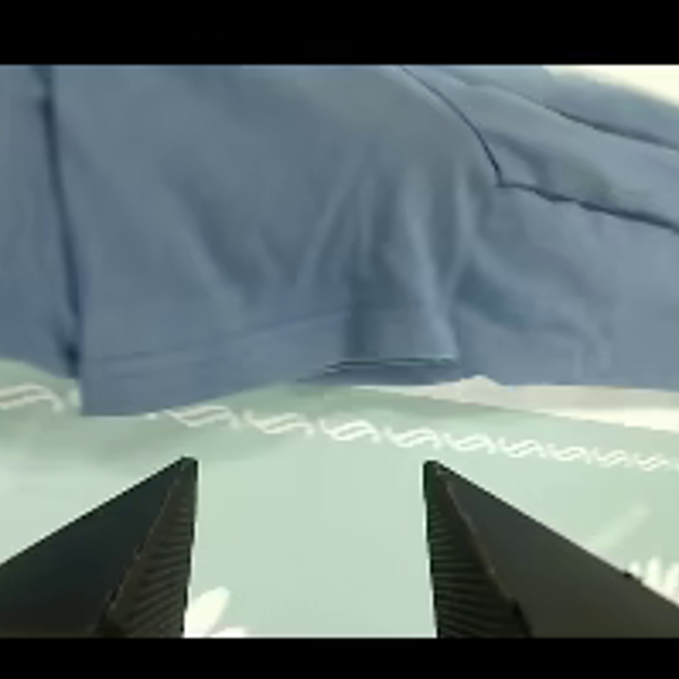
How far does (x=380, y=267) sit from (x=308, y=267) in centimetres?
3.6

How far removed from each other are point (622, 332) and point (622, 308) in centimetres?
1.3

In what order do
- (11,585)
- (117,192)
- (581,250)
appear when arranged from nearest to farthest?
1. (11,585)
2. (117,192)
3. (581,250)

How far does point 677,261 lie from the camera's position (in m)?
0.468

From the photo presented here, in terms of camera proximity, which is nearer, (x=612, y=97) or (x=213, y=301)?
(x=213, y=301)

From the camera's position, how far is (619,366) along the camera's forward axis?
44.2cm

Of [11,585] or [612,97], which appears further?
[612,97]

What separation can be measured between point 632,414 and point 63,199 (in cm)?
31.9

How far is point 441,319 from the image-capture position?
0.373m

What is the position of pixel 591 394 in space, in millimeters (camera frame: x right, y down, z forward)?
(132, 29, 431)

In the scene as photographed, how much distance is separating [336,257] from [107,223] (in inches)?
3.79

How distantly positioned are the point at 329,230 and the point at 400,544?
0.462 feet

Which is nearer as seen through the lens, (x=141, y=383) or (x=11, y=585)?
(x=11, y=585)

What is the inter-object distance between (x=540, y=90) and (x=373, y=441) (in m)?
0.192

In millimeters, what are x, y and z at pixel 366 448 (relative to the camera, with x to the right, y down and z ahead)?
(12, 47, 350)

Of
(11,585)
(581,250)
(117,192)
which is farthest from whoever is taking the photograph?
(581,250)

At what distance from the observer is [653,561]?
462 millimetres

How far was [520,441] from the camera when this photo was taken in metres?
0.402

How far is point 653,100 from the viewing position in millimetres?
452

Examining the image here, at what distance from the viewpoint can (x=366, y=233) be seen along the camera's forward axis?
0.349m

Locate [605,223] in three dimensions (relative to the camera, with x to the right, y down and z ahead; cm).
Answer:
(13.9, -6.1, 43.4)

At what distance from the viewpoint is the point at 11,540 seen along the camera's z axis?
26.9 centimetres

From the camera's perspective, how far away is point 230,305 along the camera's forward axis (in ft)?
1.031
